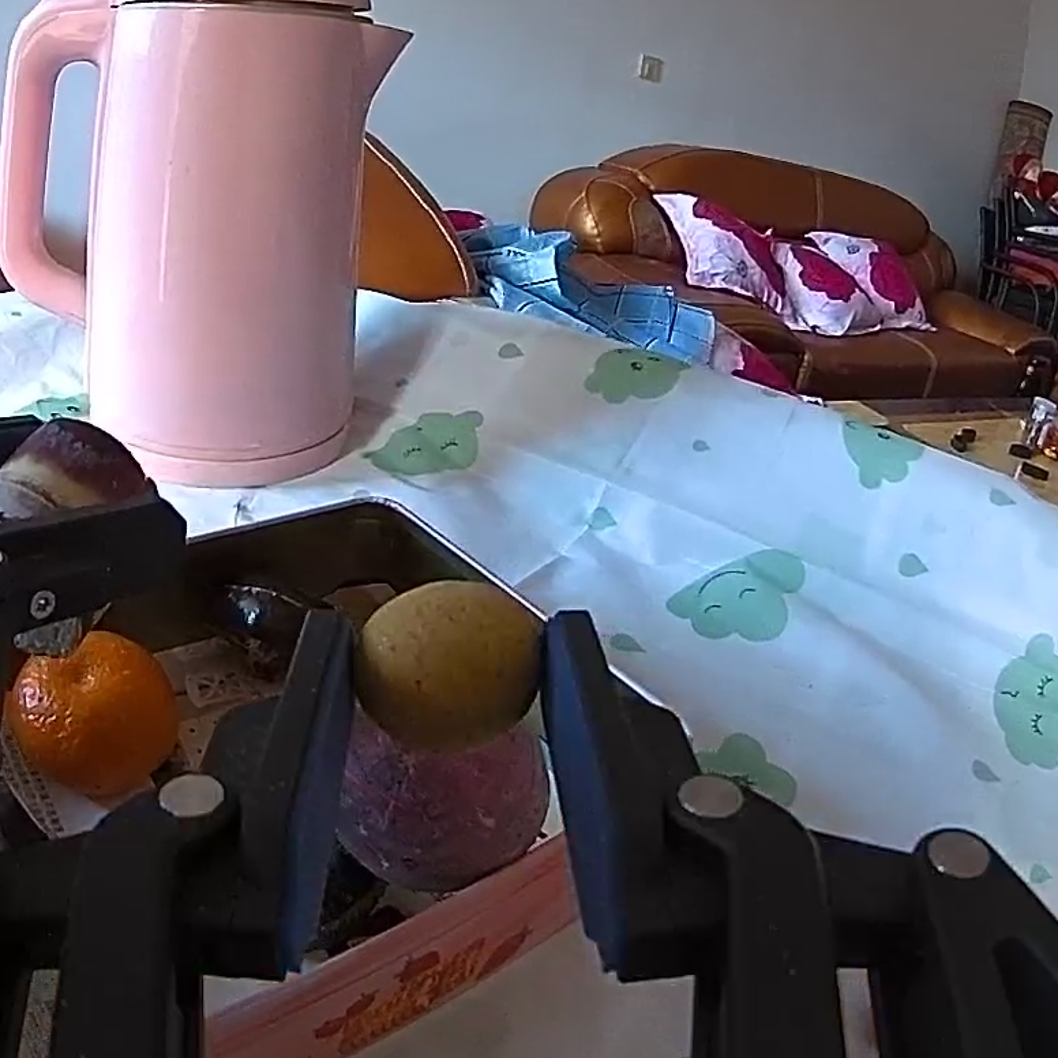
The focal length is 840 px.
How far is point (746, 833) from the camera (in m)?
0.069
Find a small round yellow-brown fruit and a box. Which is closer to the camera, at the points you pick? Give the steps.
Small round yellow-brown fruit: at (449, 660), depth ≈ 11.0 cm
Box: at (416, 967), depth ≈ 14.4 cm
Depths: 11.0 < 14.4
Answer: small round yellow-brown fruit
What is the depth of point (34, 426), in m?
0.171
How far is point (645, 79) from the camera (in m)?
2.736
